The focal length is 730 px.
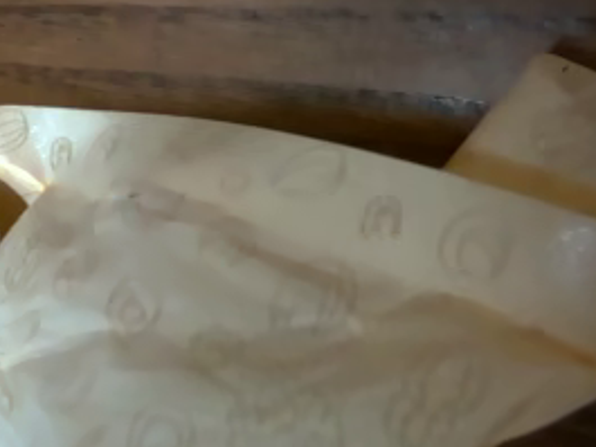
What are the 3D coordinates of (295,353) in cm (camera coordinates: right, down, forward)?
(0.0, 1.2, 6.9)

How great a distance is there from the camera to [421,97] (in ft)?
0.26

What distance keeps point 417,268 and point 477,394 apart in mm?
12

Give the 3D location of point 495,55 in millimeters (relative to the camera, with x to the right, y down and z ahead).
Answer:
(19, -16, 77)

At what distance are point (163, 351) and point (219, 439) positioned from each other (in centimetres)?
1.0

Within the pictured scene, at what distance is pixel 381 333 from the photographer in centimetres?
6.8

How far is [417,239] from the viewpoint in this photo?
0.229 feet

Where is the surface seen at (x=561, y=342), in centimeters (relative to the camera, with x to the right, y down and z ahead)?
(2.3, 1.1, 6.8)

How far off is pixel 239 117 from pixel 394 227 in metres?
0.03

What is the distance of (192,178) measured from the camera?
0.08 meters

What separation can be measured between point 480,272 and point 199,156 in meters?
0.03

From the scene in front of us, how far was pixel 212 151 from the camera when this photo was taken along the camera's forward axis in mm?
80

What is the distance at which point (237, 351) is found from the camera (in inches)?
2.74

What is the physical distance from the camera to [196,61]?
0.288ft

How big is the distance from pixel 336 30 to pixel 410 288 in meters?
0.03

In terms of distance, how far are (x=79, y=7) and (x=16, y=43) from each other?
0.038ft

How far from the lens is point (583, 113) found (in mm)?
70

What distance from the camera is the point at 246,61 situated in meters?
0.09
